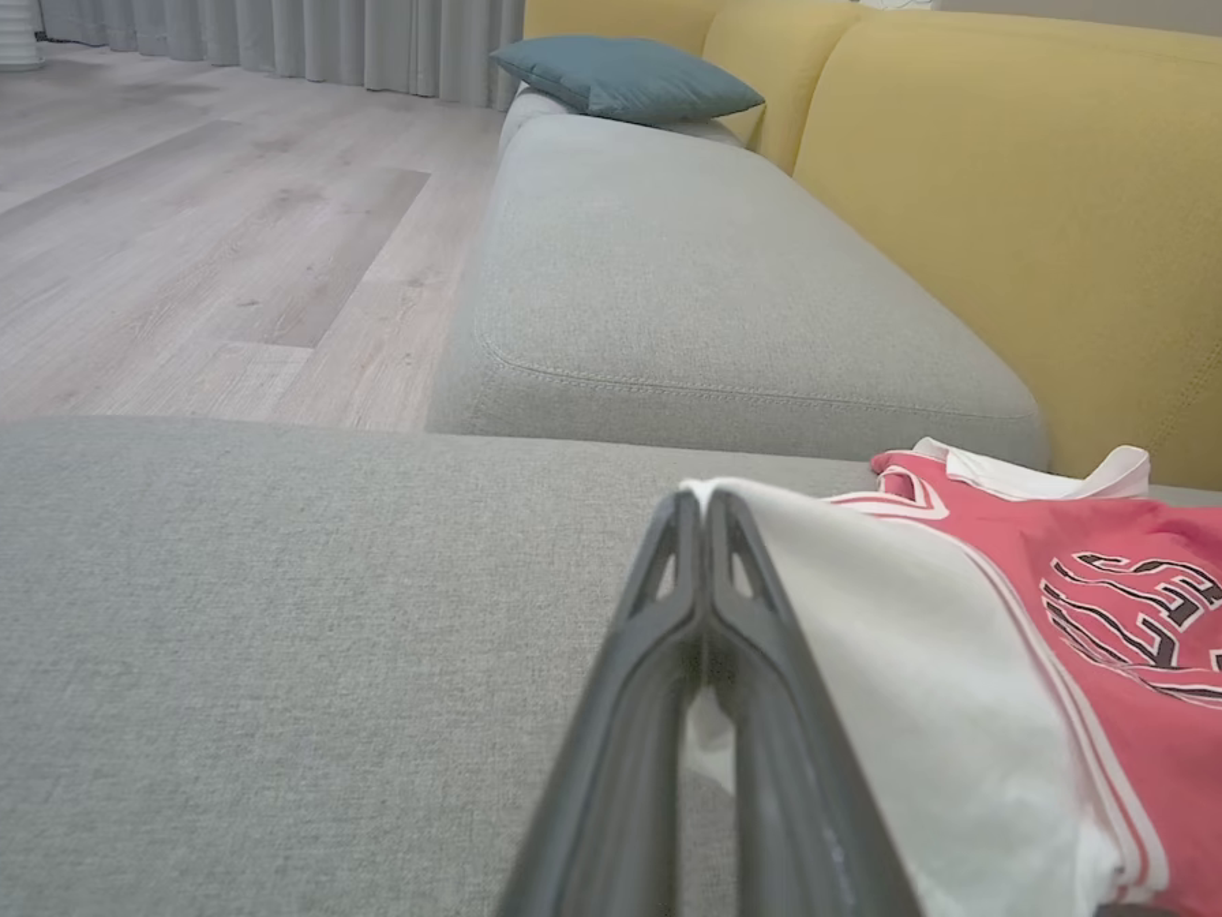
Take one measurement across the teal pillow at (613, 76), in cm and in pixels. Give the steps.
True size ≈ 65.3 cm
Opposite edges: (492, 56), (762, 101)
Size in the image = √((762 - 492)² + (101 - 56)²) = 274 px
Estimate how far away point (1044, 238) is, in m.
0.718
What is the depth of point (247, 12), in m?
2.790
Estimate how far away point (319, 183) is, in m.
1.772
